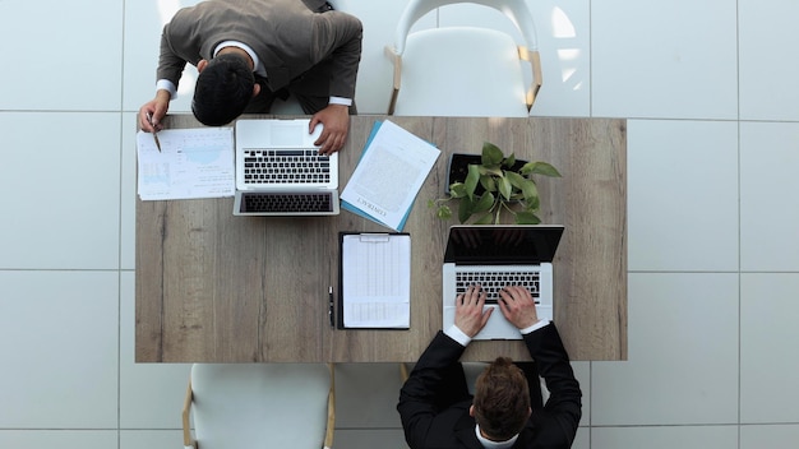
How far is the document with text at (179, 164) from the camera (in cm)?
216.2
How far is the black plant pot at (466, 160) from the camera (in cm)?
219.1
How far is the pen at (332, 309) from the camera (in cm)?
215.6
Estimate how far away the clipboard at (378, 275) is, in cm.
217.6
